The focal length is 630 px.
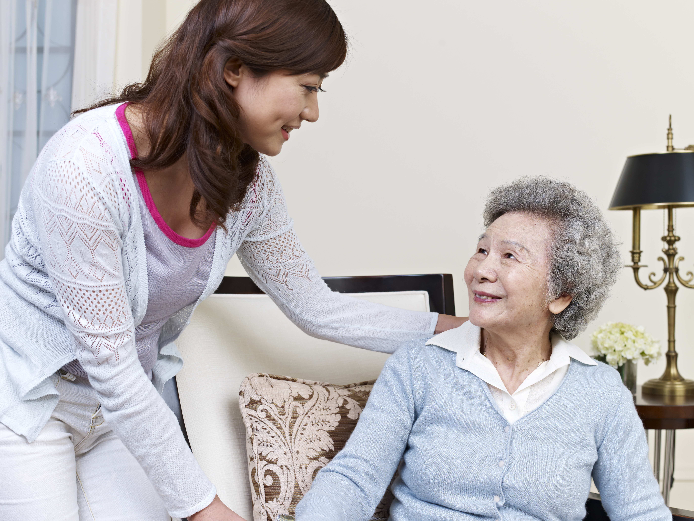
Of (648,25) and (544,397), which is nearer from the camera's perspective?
(544,397)

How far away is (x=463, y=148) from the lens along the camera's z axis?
9.32ft

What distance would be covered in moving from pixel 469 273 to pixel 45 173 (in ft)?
2.73

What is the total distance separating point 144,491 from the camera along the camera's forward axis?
121cm

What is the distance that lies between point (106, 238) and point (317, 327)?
23.9 inches

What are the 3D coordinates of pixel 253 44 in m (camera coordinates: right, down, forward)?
(-0.14, -0.32, 0.95)

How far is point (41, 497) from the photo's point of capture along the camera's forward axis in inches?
41.6

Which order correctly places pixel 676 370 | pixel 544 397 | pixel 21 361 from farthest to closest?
pixel 676 370, pixel 544 397, pixel 21 361

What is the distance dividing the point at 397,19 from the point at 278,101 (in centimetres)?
206

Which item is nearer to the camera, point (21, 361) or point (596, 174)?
point (21, 361)

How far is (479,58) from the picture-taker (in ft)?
9.21

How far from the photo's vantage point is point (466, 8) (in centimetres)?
280

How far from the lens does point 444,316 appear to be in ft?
5.11

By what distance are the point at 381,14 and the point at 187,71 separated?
6.90 feet

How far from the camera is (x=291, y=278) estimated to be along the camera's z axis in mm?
1395

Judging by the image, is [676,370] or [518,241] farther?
[676,370]

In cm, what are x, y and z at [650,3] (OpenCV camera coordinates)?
(130, -110, 271)

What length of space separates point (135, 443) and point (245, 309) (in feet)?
2.02

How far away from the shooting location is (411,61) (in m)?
2.85

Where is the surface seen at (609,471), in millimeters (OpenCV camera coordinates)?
(517, 413, 1243)

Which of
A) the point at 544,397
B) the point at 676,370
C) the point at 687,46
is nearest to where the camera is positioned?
the point at 544,397

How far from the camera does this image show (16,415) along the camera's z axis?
105 cm

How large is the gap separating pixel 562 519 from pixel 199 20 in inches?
43.9
